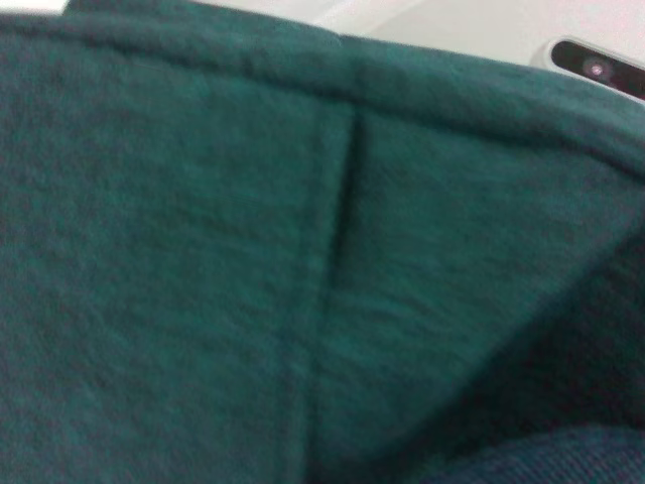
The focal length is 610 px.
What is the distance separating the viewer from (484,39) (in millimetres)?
1471

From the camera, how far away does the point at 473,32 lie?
1474 millimetres

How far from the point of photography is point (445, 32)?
148.2 cm

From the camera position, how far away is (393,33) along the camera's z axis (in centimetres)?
149.7
